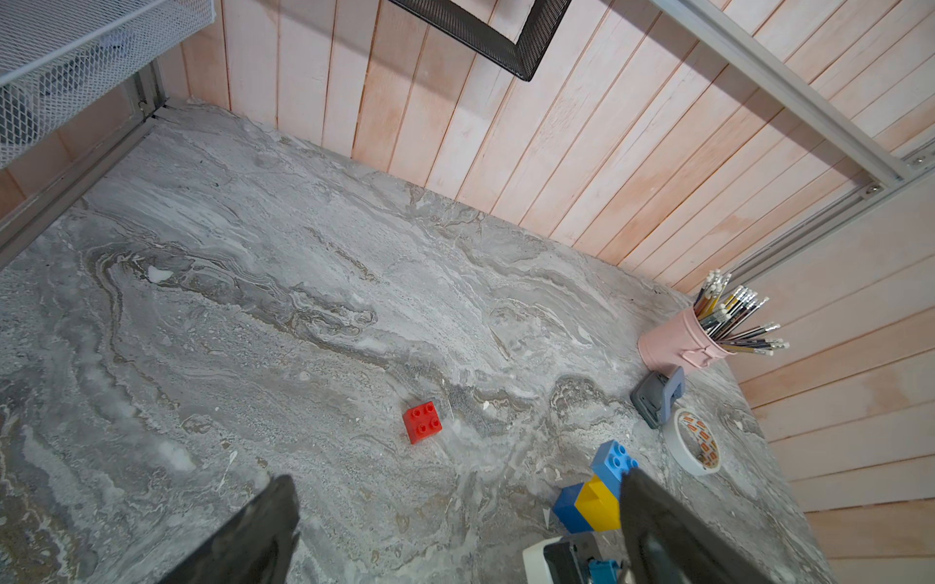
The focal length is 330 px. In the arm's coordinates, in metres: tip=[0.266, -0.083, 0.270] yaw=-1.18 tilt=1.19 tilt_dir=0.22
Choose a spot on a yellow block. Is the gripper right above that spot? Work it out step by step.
Yellow block: pixel (599, 505)
Going straight down, the gripper lands at: (338, 549)
Gap right in the picture ≈ 0.232 m
Gap up in the picture ≈ 0.034 m
Picture right, in the arm's axes = (cos(yaw), sin(yaw)) = (cos(-1.18), sin(-1.18)) = (0.381, -0.925)
Picture up, in the arm's axes = (-sin(yaw), cos(yaw)) = (0.925, 0.381)
Move = gap right * picture right + gap up * picture up = 0.232 * (0.381, -0.925) + 0.034 * (0.925, 0.381) = (0.120, -0.202) m
Goal = tip + move = (0.266, -0.083) + (0.120, -0.202) = (0.386, -0.285) m
Length of the move = sqrt(0.120^2 + (-0.202)^2) = 0.235 m
Lined up (within 0.02 m)? 0.235 >= 0.02, so no
